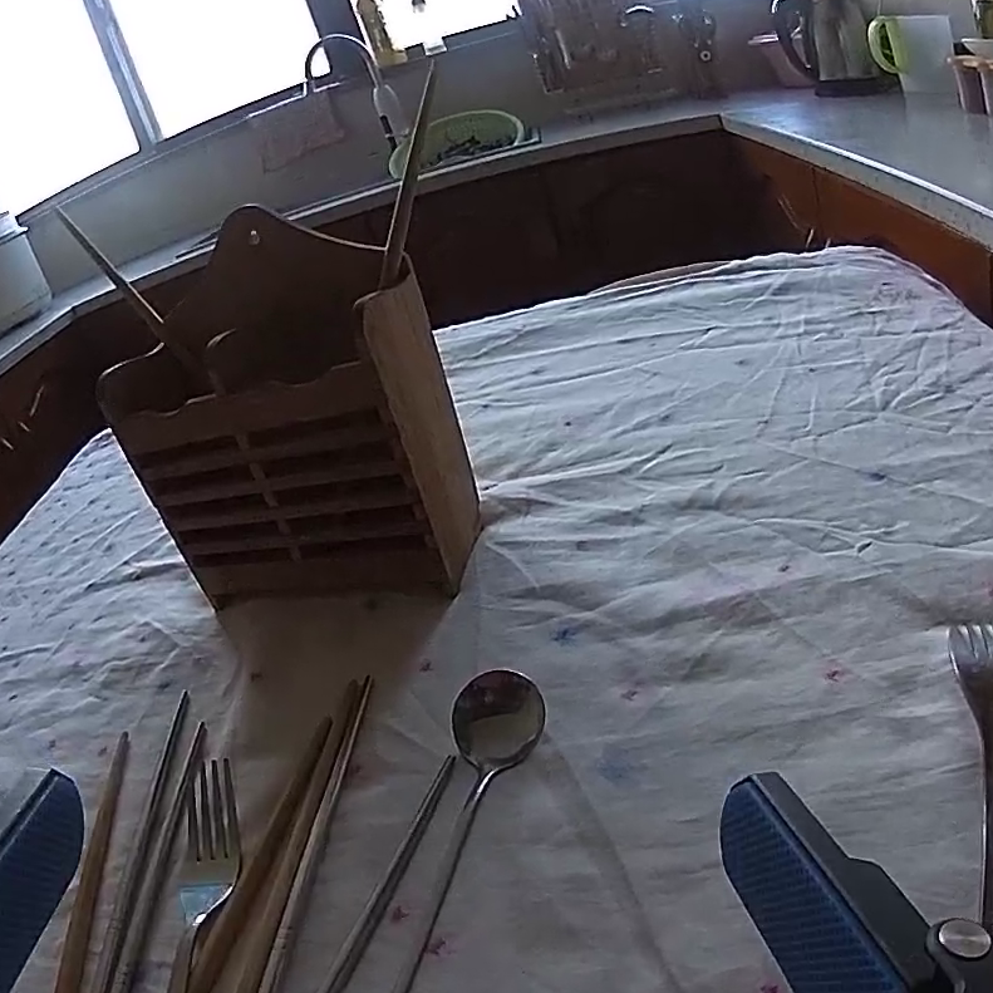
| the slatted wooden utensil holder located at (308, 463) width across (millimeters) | 159 |
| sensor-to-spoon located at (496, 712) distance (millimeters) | 270 |
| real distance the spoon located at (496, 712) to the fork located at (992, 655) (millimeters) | 181 |
